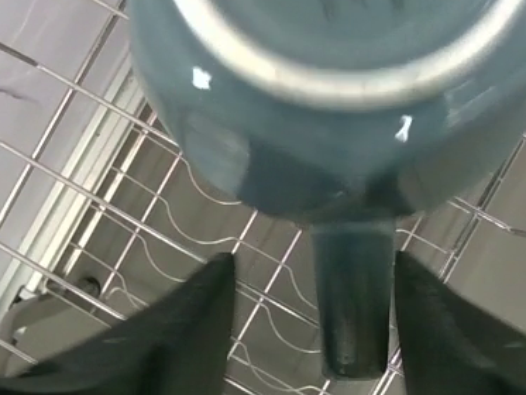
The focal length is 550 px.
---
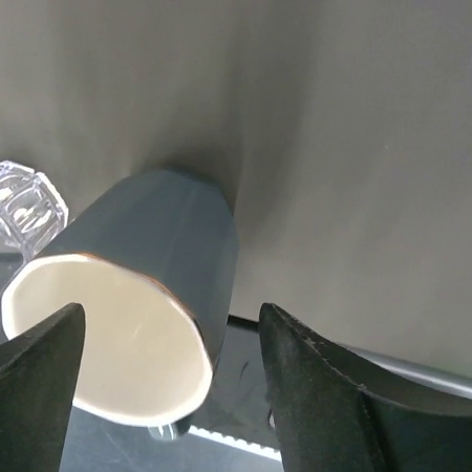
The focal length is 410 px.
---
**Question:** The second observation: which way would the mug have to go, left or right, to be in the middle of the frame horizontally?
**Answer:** Right.

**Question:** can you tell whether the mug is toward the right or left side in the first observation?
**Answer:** Right.

